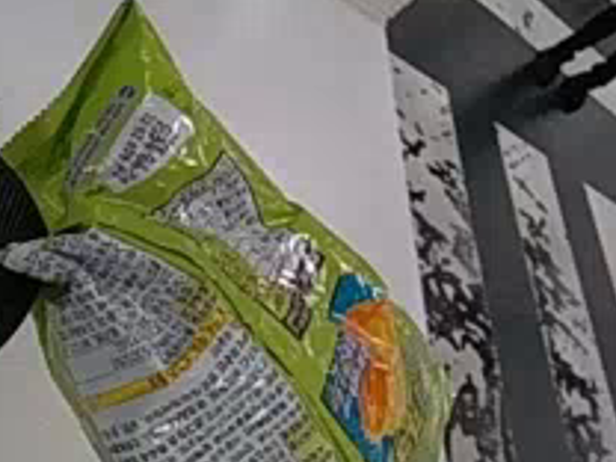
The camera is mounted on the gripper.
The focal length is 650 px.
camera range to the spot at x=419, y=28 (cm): 272
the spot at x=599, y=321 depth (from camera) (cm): 275
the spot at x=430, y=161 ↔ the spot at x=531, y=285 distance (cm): 61
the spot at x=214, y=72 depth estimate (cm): 52
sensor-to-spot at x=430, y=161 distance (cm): 233
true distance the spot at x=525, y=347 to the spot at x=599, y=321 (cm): 67
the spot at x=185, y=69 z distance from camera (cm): 50
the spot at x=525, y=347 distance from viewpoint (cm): 225
